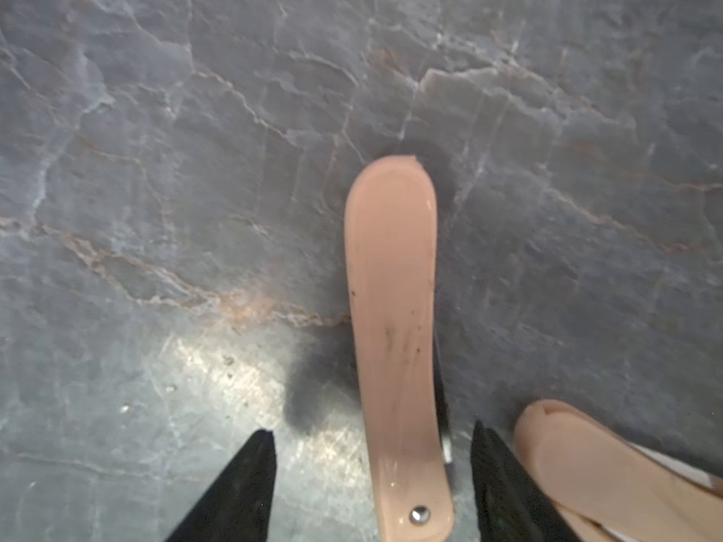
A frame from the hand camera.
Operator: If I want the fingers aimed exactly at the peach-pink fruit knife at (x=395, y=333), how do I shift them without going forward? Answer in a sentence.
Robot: Pointing the fingers straight at the peach-pink fruit knife at (x=395, y=333) calls for a shift of 6 millimeters right and 31 millimeters up.
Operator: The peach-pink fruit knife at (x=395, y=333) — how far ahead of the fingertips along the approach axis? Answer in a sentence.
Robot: Measured along the approach axis, the fingertips are short of the peach-pink fruit knife at (x=395, y=333) by 8 millimeters.
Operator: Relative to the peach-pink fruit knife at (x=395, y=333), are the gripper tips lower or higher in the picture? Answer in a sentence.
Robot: The gripper tips are lower in the picture.
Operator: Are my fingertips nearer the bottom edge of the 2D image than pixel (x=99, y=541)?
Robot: No.
